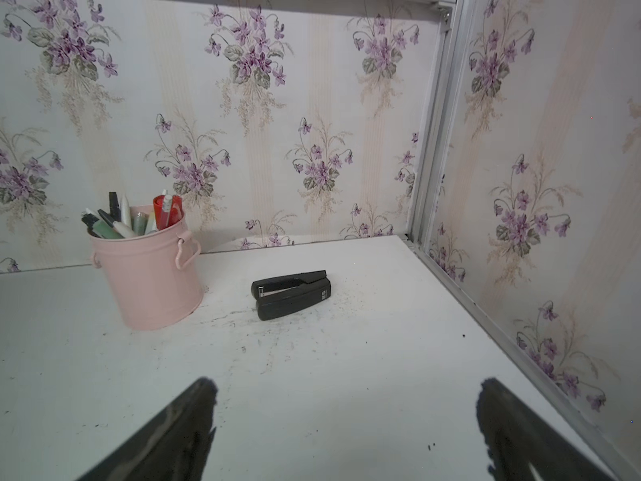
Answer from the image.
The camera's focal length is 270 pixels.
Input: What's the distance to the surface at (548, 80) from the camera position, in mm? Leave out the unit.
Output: 312
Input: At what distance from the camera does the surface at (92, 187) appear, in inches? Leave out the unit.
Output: 18.5
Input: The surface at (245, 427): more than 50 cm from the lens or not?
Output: No
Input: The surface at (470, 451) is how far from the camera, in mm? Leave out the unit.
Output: 223
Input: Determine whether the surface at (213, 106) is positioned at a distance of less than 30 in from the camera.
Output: Yes
